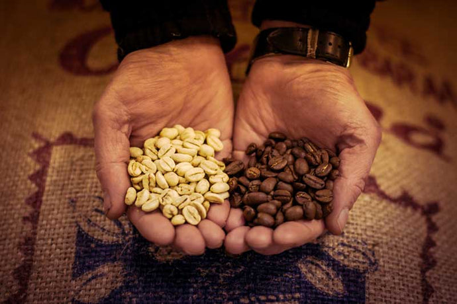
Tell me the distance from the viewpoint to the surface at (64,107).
16.7 inches.
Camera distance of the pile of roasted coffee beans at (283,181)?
13.4 inches.
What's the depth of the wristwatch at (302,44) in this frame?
15.1 inches.
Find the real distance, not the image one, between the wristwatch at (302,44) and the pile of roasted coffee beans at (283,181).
4.1 inches.
